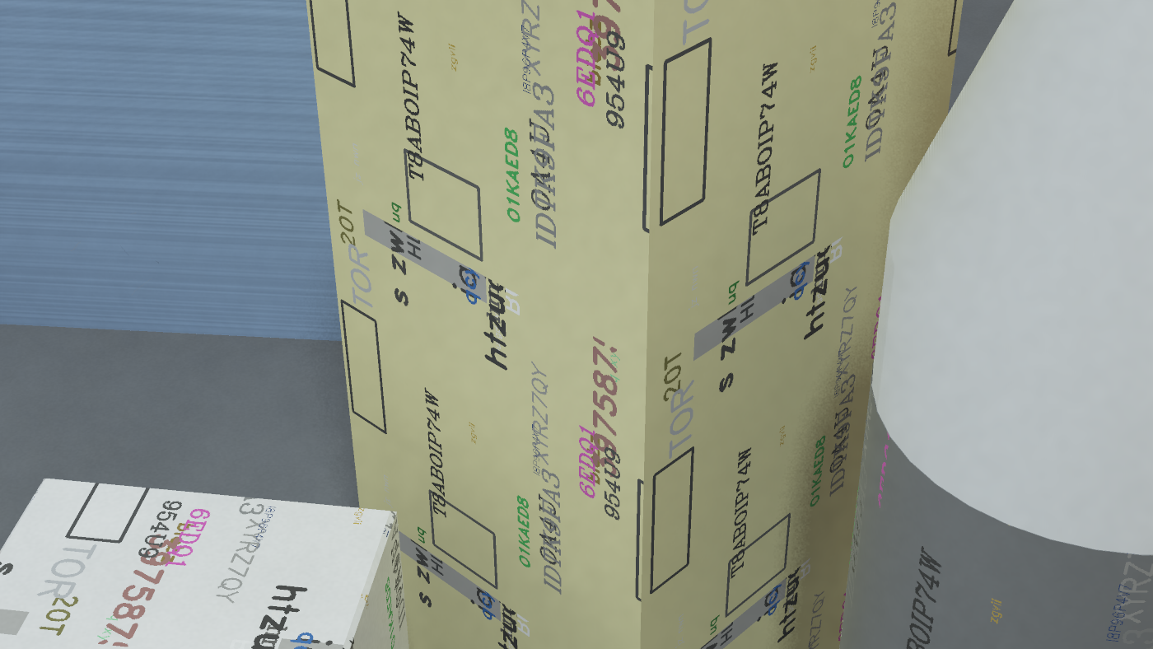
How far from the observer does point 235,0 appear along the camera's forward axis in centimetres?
38.2

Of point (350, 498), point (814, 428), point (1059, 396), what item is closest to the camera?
point (1059, 396)

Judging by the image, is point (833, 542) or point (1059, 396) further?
point (833, 542)

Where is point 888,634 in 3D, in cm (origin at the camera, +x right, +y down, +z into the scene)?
(4.2, 4.2, 23.5)

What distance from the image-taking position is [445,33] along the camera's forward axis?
0.776 ft

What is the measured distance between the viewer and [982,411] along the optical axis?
20.2cm

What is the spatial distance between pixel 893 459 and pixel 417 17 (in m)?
0.09

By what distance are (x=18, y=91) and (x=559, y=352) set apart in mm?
205

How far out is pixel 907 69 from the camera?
257 mm

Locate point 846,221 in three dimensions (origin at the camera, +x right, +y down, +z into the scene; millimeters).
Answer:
(41, -16, 262)

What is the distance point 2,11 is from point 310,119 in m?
0.07

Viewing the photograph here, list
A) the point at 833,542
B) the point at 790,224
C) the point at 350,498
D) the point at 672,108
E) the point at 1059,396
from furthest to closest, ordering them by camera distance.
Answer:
the point at 350,498 > the point at 833,542 > the point at 790,224 > the point at 672,108 > the point at 1059,396

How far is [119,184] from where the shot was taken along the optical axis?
0.41m

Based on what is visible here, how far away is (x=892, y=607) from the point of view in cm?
23.2

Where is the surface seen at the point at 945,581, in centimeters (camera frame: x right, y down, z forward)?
(4.7, 3.3, 22.0)

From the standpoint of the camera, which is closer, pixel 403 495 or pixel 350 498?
pixel 403 495

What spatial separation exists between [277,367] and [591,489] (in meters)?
0.18

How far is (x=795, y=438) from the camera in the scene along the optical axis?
0.28 meters

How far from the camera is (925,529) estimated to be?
21.9 centimetres

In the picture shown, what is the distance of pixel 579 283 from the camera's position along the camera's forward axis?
0.24 metres

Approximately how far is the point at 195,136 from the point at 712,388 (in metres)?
0.19

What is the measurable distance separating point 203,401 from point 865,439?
22.1cm

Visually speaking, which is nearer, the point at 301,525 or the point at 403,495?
the point at 301,525
